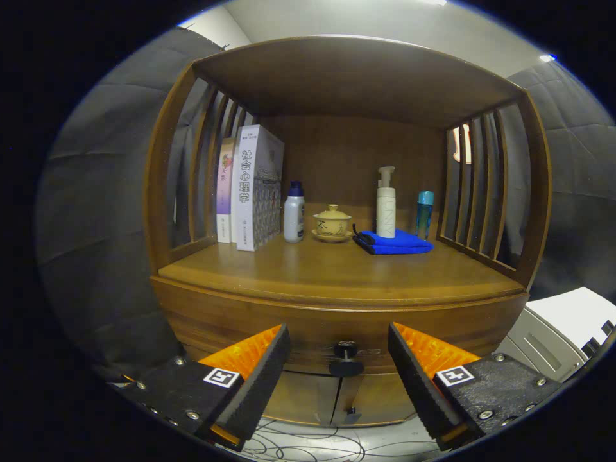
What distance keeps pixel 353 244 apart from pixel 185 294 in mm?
331

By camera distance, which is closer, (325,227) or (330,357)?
(330,357)

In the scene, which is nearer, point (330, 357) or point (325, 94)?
point (330, 357)

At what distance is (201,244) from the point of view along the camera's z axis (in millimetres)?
353

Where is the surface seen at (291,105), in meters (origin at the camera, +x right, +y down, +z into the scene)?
(-0.052, -0.352, 0.428)

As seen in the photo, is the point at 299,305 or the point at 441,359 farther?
the point at 299,305

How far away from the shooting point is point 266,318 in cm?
20.8

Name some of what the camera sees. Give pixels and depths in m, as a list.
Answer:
- saucer (332,239): 0.429 m
- dark blue cap (296,189): 0.414 m
- folded blue cloth (394,242): 0.375 m

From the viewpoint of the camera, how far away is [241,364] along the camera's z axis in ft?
0.287

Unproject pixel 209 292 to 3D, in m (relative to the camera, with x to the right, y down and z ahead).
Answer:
(-0.118, 0.080, 0.218)

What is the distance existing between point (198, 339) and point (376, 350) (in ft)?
0.796

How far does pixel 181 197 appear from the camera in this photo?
1.022ft

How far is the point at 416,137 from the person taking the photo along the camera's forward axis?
0.468m

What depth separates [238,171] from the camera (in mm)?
331

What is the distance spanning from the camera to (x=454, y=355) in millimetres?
70

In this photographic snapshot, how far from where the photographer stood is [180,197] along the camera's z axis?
0.311 meters

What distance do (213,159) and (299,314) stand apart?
34.4cm

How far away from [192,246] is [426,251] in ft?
1.436
